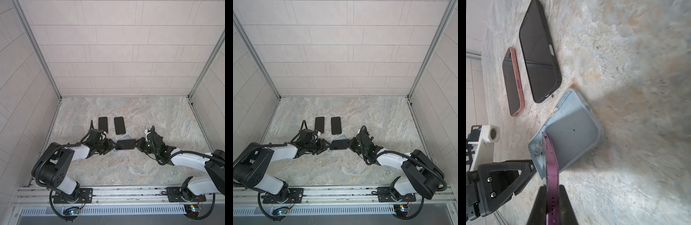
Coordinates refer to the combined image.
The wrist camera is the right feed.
Looking through the camera, the black-cased phone at 539,54 is about 8.1 inches away.
Of the pair the tabletop at 648,98 and the pink-cased phone at 514,82, the one farther out is the pink-cased phone.
The distance from the camera to the point at 520,148 is 11.3 inches.
Looking through the camera, the point at 641,141 is about 4.8 inches away.
Between the point at 495,120 and the point at 531,147, the one lying at greater depth is the point at 495,120.
Measured point to point, the tabletop at 648,98 and the point at 647,182 are 2.6 inches apart.
The distance between the lens and the point at 647,182 is 4.7 inches.
